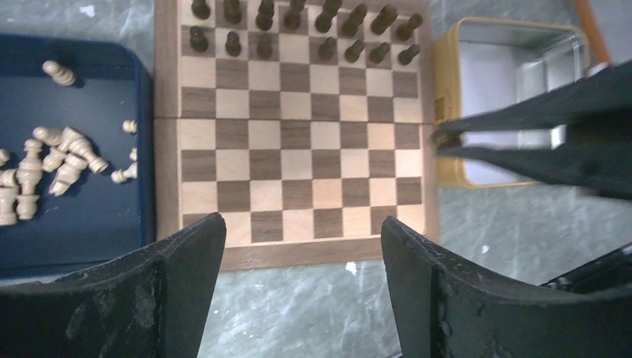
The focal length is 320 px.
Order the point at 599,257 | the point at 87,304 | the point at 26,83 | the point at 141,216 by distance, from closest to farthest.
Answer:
the point at 87,304, the point at 141,216, the point at 26,83, the point at 599,257

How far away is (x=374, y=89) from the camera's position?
0.343 m

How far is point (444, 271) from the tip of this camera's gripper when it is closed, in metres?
0.078

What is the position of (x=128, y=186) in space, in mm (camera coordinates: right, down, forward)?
(-177, 5, 304)

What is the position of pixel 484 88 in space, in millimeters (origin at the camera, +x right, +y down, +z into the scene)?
(214, -117, 404)

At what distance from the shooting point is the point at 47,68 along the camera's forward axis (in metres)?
0.268

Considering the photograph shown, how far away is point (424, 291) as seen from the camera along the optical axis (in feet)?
0.293

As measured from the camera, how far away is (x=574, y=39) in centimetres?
38.6

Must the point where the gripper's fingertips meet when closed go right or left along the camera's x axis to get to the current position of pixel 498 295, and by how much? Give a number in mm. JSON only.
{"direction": "right", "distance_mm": 39}

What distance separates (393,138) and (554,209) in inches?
10.41

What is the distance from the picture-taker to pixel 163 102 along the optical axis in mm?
292

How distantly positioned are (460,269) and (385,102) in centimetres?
28.5

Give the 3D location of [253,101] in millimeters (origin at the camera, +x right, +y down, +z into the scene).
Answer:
(-60, -78, 312)

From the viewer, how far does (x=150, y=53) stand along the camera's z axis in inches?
12.41

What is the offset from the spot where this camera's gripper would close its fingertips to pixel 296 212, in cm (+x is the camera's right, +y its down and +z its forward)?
(-1.3, 1.3, 16.9)

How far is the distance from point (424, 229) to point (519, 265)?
0.164 m

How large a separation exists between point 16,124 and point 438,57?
1.387 feet

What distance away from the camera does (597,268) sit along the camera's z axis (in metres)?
0.439

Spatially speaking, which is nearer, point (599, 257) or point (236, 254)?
point (236, 254)

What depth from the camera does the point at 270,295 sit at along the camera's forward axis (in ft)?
1.097

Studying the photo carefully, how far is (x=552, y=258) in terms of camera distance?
1.390ft

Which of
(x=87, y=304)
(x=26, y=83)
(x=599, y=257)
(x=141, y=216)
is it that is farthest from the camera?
(x=599, y=257)

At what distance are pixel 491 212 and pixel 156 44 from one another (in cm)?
41.9

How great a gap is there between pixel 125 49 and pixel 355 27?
8.42 inches

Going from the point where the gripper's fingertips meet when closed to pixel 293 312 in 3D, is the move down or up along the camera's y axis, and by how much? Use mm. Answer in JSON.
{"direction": "down", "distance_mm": 122}

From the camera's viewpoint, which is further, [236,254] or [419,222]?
[419,222]
